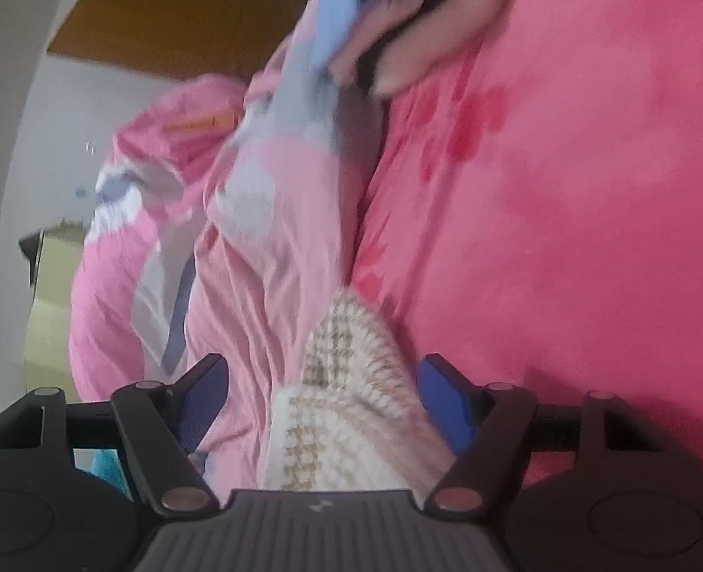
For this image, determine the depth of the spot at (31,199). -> 228.4 cm
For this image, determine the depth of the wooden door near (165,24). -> 204.3 cm
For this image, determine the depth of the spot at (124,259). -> 72.0 cm
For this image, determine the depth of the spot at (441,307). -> 26.3 cm
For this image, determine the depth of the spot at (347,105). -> 49.5 cm
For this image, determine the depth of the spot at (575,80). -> 16.8 cm
